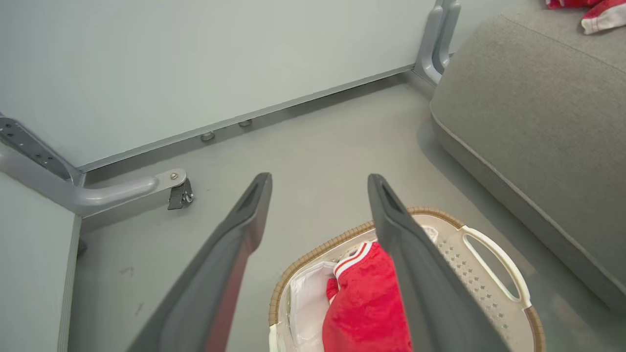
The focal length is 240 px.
Of the point at (x=380, y=89) and the grey seat at (x=527, y=107), which has the smaller depth?
grey seat at (x=527, y=107)
which is nearer, the point at (x=353, y=63) or the point at (x=138, y=131)
point at (x=138, y=131)
does the camera sit more than 23cm from the point at (x=344, y=275)
Yes or no?
yes
